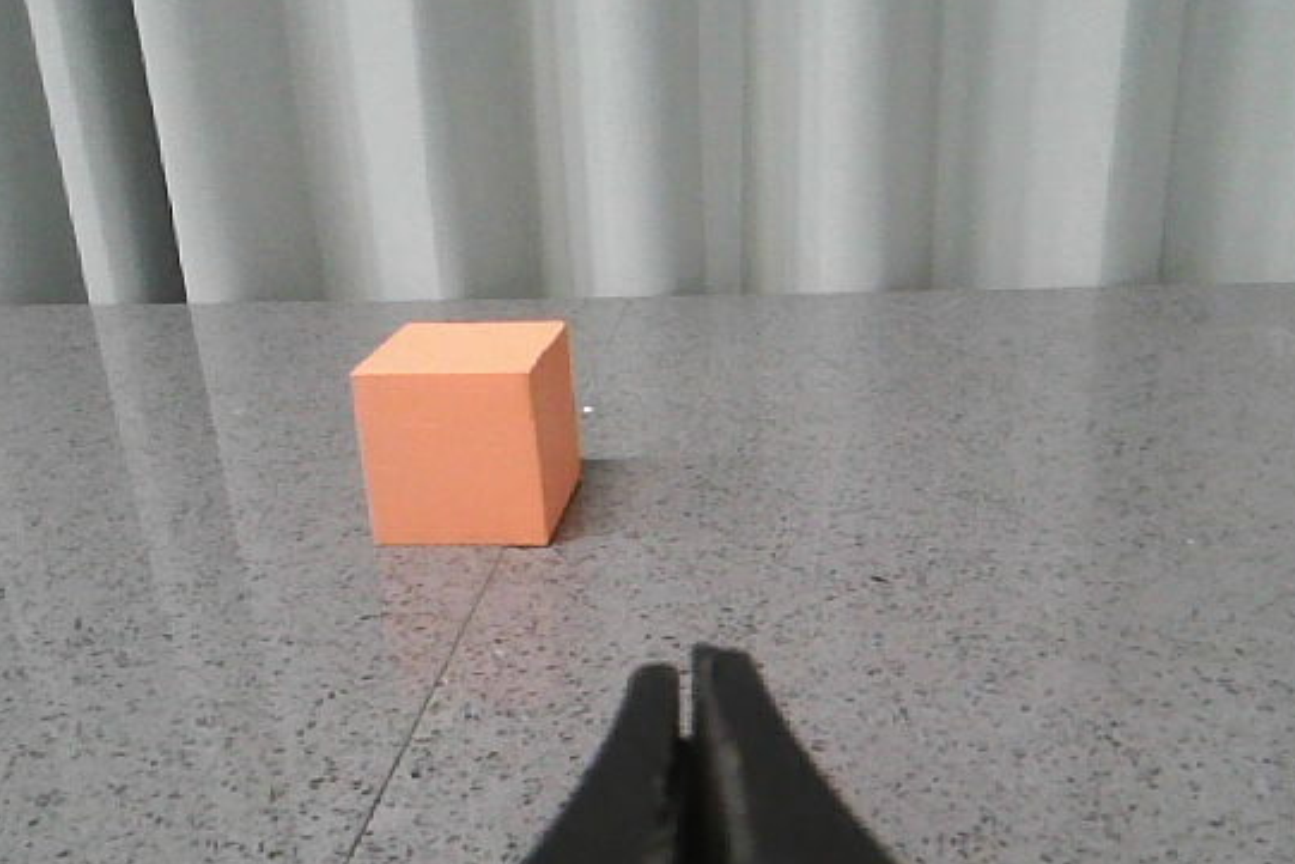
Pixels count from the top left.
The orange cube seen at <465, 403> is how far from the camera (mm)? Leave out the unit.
384

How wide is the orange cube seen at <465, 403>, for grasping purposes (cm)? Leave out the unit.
7.9

